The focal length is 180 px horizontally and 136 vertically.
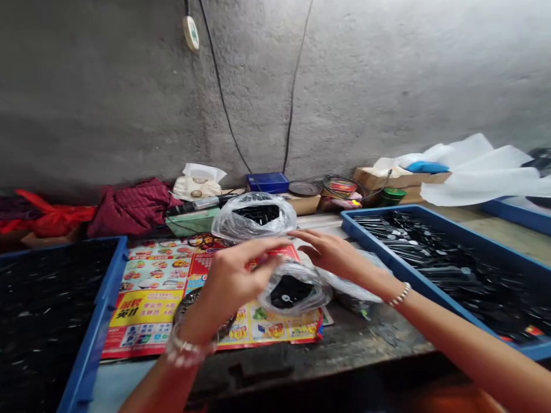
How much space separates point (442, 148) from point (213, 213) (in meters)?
0.916

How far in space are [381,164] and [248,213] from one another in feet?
1.803

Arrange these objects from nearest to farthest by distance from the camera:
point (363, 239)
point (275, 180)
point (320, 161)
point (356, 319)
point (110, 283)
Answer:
point (110, 283), point (356, 319), point (363, 239), point (275, 180), point (320, 161)

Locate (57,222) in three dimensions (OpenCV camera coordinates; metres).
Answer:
(-0.626, 0.063, 0.449)

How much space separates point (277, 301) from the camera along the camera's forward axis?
39.1 cm

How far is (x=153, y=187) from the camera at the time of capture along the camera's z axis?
47.7cm

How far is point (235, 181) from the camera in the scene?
26.37 inches

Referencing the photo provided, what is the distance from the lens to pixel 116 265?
37.3 cm

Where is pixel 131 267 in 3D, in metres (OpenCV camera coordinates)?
(-0.370, 0.210, 0.431)

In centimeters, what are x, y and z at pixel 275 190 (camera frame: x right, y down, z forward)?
(-0.3, -7.5, 64.3)

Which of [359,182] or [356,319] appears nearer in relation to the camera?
[356,319]

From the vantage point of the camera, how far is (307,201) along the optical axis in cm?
66.3

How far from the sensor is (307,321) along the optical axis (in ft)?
1.232

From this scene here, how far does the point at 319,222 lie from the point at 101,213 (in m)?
0.653

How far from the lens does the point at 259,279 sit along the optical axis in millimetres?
195

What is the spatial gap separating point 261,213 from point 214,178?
0.821 feet

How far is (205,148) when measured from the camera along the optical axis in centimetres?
55.0

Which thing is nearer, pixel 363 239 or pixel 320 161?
pixel 363 239

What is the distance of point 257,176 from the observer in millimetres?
671

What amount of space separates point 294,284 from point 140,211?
1.475 ft

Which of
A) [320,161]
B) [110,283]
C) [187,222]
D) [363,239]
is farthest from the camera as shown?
[320,161]

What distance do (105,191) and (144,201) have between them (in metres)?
0.123

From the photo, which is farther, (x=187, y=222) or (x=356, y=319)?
(x=187, y=222)
